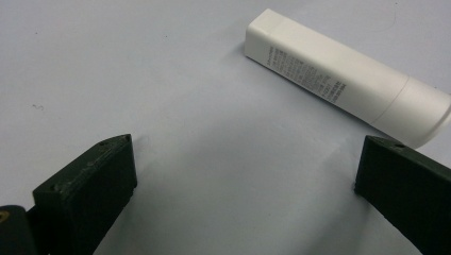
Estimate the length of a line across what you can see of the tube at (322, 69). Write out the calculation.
Real span ~ 9.0 cm
Endpoints: (246, 33), (443, 127)
Span in the image = sqrt((443 - 246)**2 + (127 - 33)**2) = 218 px
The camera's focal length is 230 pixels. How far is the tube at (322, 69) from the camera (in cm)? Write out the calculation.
Distance = focal length * real span / span in the image = 230 * 9.0 / 218 = 9.5 cm
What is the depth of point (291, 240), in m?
0.089
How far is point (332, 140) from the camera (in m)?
0.107
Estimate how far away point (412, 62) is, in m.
0.127
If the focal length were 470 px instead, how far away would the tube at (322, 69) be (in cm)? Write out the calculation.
Distance = focal length * real span / span in the image = 470 * 9.0 / 218 = 19.4 cm
